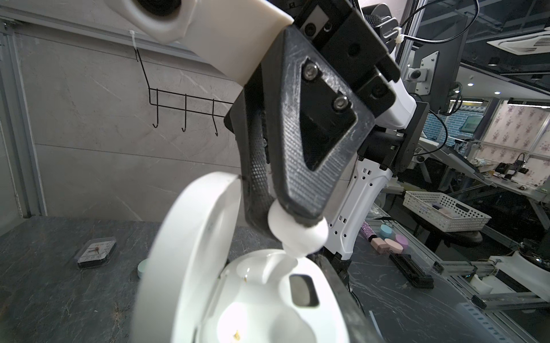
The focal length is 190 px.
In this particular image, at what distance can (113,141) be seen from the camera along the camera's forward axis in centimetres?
55.9

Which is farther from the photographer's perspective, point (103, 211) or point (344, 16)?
point (103, 211)

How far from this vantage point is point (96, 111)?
1.731 feet

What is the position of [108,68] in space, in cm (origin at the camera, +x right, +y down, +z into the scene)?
(-43.3, -22.8, 50.0)

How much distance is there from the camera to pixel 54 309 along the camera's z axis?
0.349 m

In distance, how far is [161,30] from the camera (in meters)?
0.092

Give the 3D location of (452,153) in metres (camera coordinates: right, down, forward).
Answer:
(0.521, -0.023, 0.563)

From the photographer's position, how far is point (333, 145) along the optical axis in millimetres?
83

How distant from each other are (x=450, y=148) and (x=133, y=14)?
0.759 metres

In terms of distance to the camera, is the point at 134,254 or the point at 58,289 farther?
the point at 134,254

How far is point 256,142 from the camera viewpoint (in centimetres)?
8.9

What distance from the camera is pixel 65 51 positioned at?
473mm

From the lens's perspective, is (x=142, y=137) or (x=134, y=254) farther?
(x=142, y=137)

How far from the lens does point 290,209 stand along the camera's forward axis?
0.059 metres

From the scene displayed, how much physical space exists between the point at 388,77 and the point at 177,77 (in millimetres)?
569

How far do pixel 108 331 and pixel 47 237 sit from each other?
1.058 ft

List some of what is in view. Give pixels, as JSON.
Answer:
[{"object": "white earbud", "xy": [297, 234]}]

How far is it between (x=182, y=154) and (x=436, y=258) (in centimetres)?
95.7
